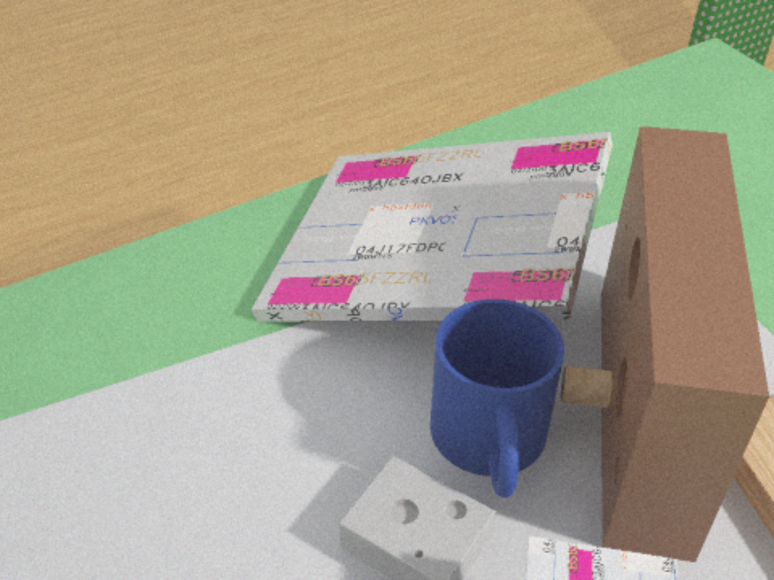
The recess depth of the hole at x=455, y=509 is 5 millimeters.
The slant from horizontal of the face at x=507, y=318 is 90 degrees.
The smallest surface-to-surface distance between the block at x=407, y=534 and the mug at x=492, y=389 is 8 millimeters.
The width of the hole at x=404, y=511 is 16 millimeters.
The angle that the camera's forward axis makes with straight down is 46 degrees.
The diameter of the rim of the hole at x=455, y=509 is 12 millimeters.
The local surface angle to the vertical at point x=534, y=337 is 0 degrees.
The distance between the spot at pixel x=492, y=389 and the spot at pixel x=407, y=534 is 88 millimeters.
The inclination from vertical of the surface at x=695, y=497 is 0 degrees.
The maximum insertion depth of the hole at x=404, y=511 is 5 millimeters.
